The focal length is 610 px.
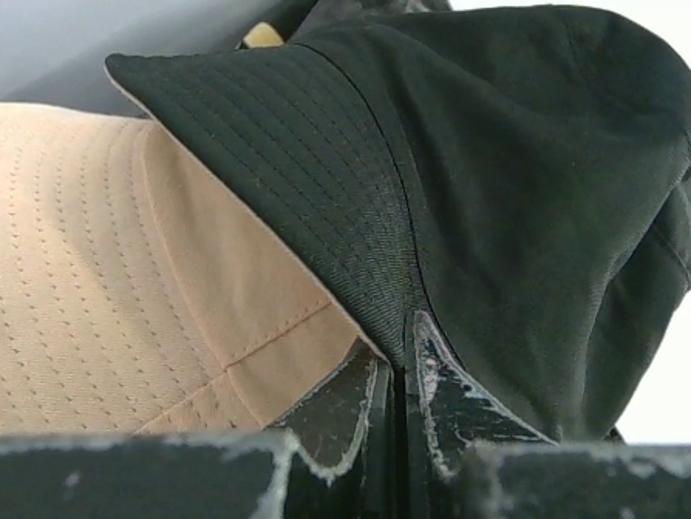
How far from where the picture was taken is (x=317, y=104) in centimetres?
16.6

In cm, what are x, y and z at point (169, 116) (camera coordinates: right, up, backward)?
(-4.1, 3.4, -14.5)

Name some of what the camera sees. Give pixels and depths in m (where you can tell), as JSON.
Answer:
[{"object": "black brim", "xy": [367, 229]}, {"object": "beige hat", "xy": [88, 274], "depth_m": 0.173}]

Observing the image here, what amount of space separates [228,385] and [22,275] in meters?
0.06

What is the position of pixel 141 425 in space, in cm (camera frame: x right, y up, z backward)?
(-5.1, -4.1, -15.7)

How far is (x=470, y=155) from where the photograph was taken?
20.2 centimetres

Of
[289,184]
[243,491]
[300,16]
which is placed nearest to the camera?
[243,491]

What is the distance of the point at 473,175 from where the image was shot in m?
0.20

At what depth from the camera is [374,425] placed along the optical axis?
80 mm

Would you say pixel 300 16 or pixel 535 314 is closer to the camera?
pixel 535 314

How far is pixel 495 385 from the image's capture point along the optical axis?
0.18 meters

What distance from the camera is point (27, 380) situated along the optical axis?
0.16m

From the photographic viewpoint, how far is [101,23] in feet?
1.82

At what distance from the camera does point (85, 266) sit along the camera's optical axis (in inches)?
6.85

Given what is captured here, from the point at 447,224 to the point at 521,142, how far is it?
4.3cm

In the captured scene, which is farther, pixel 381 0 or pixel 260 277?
pixel 381 0

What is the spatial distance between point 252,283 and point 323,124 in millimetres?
48

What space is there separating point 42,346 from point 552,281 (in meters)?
0.15
